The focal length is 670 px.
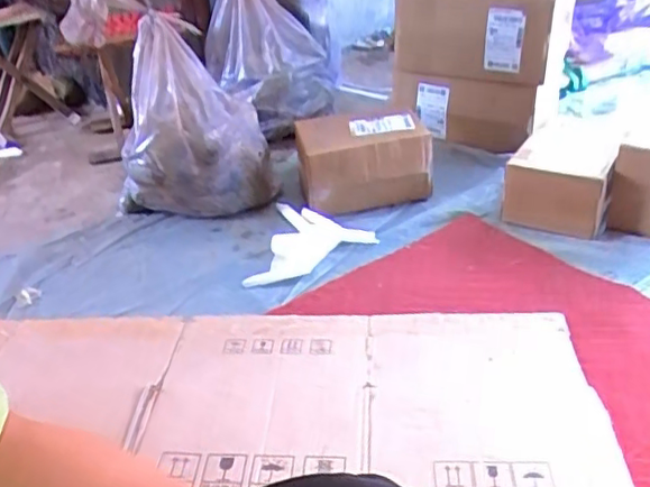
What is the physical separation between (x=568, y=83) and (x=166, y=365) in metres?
1.550

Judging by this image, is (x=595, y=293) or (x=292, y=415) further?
(x=595, y=293)

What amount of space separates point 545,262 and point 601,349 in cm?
25.7

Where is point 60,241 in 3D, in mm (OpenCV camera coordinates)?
(-581, -4, 1444)

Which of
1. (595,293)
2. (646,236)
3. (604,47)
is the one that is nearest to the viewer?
(595,293)

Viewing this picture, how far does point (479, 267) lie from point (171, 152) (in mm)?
637

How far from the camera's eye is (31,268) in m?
1.370

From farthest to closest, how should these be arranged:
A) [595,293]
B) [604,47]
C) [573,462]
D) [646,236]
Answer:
[604,47], [646,236], [595,293], [573,462]

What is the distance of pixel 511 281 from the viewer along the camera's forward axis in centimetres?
119.6

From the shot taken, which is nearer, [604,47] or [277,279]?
[277,279]

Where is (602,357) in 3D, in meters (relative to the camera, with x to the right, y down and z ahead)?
(0.414, 0.170, 1.010)

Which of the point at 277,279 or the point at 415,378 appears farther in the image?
the point at 277,279

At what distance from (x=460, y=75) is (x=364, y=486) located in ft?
4.865

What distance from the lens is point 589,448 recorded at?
2.804 ft

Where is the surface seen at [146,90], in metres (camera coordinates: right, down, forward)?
(-0.347, -0.298, 1.285)

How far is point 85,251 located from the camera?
4.580 ft

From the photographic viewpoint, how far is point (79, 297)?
127.2cm

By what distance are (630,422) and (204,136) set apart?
2.969 ft

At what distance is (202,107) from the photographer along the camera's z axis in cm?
134.1

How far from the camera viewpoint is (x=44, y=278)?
4.285 feet

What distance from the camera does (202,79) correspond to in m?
1.372

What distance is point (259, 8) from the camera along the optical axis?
180.8cm

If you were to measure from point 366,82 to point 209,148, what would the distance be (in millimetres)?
1084
